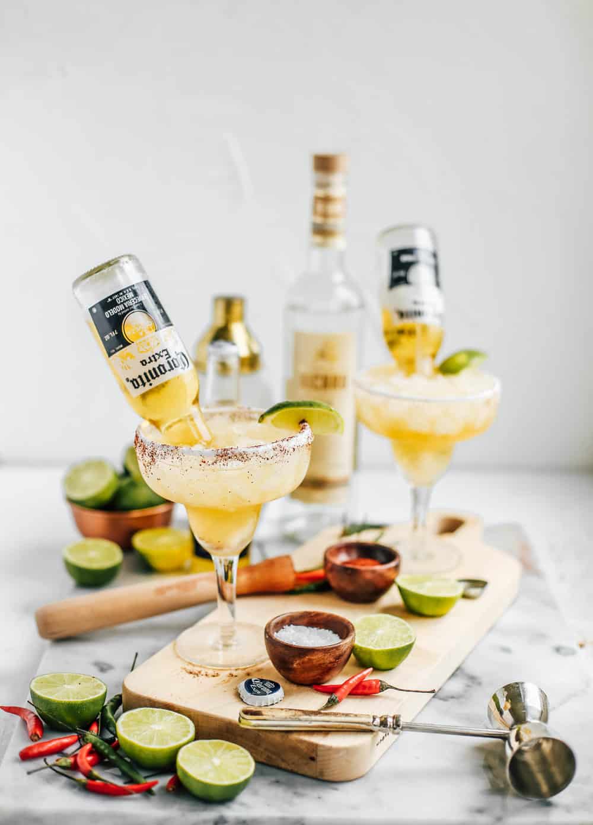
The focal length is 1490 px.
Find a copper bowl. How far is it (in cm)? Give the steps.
Position in the image: (120, 521)
Edge pixels: (76, 524), (171, 518)
Size in the image = sqrt((171 - 76)^2 + (524 - 518)^2) = 95 px
Physical size: about 7.9 cm
Depth = focal length * physical size / size in the image = 1490 * 7.9 / 95 = 123.9 cm
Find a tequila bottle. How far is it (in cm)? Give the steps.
Position in the image: (324, 339)
Edge pixels: (318, 527), (327, 154)
Size in the image = sqrt((327 - 318)^2 + (527 - 154)^2) = 373 px
Physical size: about 31.9 cm
Depth = focal length * physical size / size in the image = 1490 * 31.9 / 373 = 127.4 cm
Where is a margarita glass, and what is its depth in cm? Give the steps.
Position in the image: (226, 510)
Edge pixels: (219, 666), (228, 409)
Size in the image = sqrt((228 - 219)^2 + (666 - 409)^2) = 257 px
Physical size: about 16.9 cm
Depth = focal length * physical size / size in the image = 1490 * 16.9 / 257 = 98.0 cm
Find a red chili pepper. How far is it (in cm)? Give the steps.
Position in the image: (369, 689)
Edge pixels: (311, 685), (434, 690)
Size in the image = sqrt((434 - 311)^2 + (690 - 685)^2) = 123 px
Physical size: about 8.0 cm
Depth = focal length * physical size / size in the image = 1490 * 8.0 / 123 = 96.9 cm
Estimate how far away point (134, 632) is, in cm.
109.8
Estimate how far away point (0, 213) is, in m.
1.46
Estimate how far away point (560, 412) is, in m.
1.54
